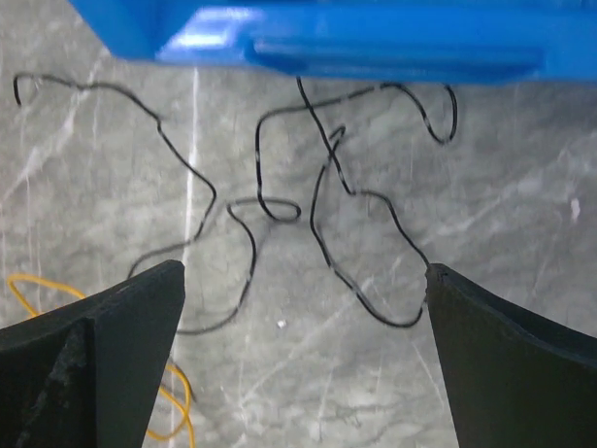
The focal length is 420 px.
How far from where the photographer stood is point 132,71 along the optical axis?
0.177 meters

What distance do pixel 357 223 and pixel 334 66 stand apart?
0.070 metres

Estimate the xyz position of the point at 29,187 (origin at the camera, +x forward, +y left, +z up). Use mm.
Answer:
(201, 125, 17)

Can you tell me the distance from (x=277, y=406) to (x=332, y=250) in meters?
0.085

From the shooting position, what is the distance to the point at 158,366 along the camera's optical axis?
0.423 feet

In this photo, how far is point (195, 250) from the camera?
0.629ft

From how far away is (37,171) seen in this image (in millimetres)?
198

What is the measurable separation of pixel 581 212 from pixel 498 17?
3.74 inches

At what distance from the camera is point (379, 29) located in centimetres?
10.4

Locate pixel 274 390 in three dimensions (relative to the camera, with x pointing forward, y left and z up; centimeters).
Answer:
(20.2, 1.1, -7.9)

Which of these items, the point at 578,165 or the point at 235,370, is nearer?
the point at 578,165

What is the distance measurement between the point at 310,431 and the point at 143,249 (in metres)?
0.118

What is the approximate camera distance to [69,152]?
192mm

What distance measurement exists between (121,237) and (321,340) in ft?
0.338

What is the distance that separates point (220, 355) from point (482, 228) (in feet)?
0.432

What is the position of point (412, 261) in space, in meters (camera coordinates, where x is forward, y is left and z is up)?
(0.173, -0.047, -0.016)

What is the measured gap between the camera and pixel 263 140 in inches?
6.81

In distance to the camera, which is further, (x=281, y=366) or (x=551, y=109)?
(x=281, y=366)

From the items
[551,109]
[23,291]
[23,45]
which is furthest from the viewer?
[23,291]

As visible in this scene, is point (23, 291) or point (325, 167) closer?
point (325, 167)

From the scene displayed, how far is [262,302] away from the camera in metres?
0.192

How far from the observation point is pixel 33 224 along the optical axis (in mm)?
206

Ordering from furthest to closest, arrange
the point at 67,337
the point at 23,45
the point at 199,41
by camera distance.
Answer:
the point at 23,45
the point at 199,41
the point at 67,337
